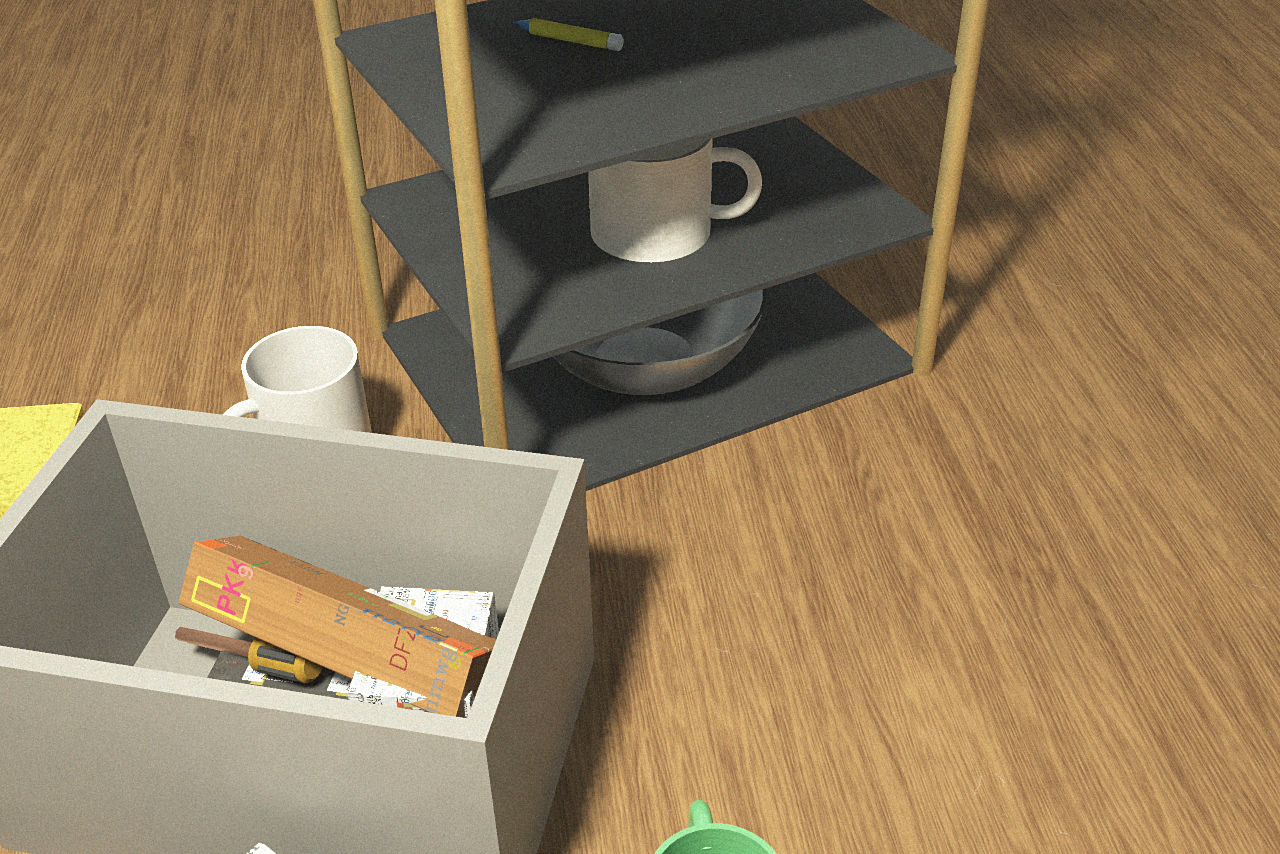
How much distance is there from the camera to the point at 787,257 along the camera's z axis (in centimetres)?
99.9

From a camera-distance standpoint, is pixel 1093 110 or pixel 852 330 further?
pixel 1093 110

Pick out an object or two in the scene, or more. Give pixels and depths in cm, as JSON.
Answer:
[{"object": "mug", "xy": [663, 202], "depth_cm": 96.6}, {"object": "box", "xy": [336, 621], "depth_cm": 77.5}]

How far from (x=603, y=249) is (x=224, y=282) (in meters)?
0.407

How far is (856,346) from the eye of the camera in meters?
1.133

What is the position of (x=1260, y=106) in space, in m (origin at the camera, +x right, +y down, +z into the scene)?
(0.659, -0.341, 1.463)

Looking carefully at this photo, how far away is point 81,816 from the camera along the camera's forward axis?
0.742 m

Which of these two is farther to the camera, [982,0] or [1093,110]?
[1093,110]

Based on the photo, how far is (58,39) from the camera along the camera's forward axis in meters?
1.632

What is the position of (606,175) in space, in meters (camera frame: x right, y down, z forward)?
(-0.023, -0.176, 0.965)

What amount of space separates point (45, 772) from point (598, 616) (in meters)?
0.348

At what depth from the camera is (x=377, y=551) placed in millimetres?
844

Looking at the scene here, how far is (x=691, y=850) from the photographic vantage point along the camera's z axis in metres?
0.679

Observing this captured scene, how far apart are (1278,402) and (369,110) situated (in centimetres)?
94.4

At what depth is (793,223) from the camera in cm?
103.5

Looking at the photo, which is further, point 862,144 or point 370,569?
point 862,144

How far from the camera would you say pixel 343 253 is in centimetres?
126.2

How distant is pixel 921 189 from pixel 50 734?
37.10 inches
